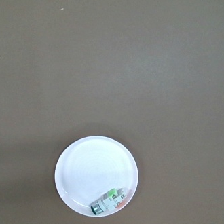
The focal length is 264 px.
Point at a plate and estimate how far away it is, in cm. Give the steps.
Position in the image: (89, 167)
Edge pixels: (54, 176), (138, 176)
Span in pixels = 138 - 54 = 84 px
True span ≈ 18.5 cm
Depth = focal length · true span / span in pixels = 264 · 18.5 / 84 = 58.1 cm
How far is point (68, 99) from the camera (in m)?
0.576
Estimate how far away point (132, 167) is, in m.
0.585
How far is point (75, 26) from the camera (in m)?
0.555
